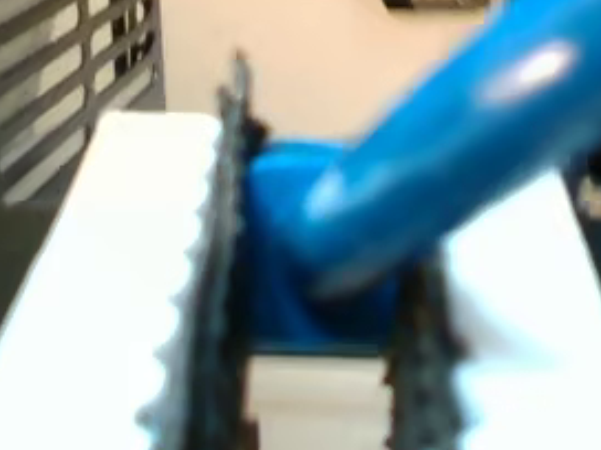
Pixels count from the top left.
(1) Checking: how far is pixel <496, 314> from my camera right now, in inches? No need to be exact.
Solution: 3 inches
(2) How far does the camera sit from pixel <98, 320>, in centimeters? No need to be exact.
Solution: 8 centimeters
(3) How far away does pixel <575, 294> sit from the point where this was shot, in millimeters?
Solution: 85 millimeters
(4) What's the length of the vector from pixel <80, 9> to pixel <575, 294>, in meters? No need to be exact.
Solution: 0.44 meters
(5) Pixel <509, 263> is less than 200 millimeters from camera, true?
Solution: Yep
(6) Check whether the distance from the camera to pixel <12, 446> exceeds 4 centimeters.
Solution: Yep
